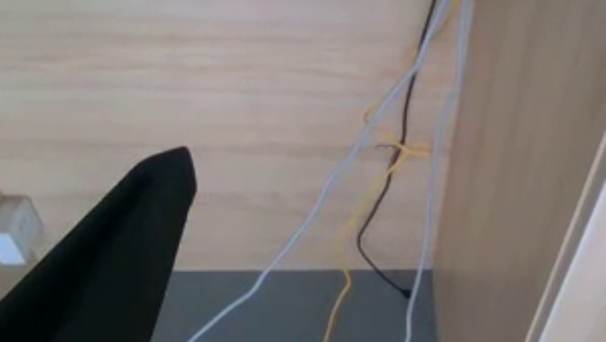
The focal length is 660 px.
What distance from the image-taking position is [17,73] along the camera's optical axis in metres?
1.101

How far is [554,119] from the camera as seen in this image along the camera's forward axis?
21.12 inches

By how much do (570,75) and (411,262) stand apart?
0.886m

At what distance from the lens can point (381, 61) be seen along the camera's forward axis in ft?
3.345

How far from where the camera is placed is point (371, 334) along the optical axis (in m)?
1.256

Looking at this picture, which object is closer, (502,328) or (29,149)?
(502,328)

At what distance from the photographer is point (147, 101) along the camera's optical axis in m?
1.117

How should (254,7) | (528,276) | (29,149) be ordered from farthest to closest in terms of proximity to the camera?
(29,149)
(254,7)
(528,276)

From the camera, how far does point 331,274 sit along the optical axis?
1351 millimetres

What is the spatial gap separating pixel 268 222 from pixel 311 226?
78 mm

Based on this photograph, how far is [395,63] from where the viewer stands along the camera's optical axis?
1020mm

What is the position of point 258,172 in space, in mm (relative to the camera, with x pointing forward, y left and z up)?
(1204, 70, -8)

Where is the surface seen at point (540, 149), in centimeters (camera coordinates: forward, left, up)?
(56.9, -20.5, 1.6)

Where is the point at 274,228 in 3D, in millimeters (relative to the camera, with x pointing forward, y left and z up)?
(1303, 46, -114)

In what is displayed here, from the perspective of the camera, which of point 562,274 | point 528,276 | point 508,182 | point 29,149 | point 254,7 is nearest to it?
point 562,274

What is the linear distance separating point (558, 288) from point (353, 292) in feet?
2.680

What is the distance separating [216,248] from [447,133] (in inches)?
20.54

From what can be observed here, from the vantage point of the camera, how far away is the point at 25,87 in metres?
1.119

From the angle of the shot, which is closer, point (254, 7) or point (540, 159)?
point (540, 159)

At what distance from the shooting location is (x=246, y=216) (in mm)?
1285

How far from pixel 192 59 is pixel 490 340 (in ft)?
1.953

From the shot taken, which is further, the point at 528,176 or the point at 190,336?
the point at 190,336

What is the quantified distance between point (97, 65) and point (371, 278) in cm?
62.5
